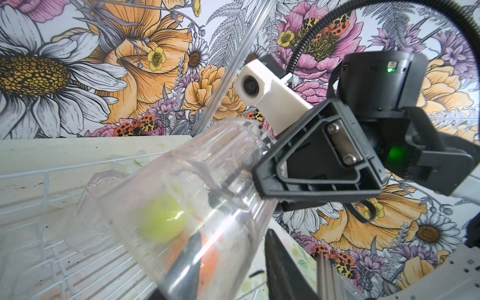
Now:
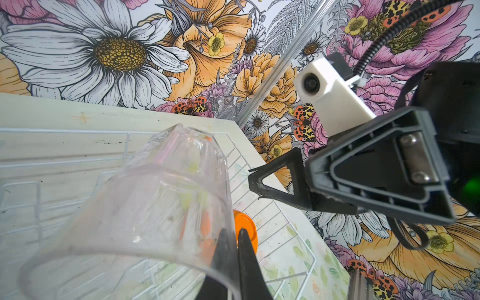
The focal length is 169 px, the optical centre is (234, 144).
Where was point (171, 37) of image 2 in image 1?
[101, 53]
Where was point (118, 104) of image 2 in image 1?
[36, 136]
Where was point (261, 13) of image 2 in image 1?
[200, 27]
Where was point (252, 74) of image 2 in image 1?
[201, 87]
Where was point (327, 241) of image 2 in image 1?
[293, 235]
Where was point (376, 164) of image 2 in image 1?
moved
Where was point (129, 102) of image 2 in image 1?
[52, 131]
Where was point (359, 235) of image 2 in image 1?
[317, 222]
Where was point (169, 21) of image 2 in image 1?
[94, 36]
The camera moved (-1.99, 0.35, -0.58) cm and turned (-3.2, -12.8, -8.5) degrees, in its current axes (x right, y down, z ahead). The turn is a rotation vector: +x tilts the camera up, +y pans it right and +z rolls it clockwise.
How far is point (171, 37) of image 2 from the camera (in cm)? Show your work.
In image 1: (101, 53)
Lens distortion: small, but non-square pixels can throw off triangulation
Depth by eye ≈ 43.1 cm
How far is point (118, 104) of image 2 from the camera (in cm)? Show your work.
In image 1: (36, 136)
Lens distortion: small
Without the rotation = (36, 136) rotated by (3.2, 12.8, 8.5) degrees = (110, 107)
Disparity in x = 110 − 118 = -8 px, too small to triangulate
Depth by eye ≈ 47.6 cm
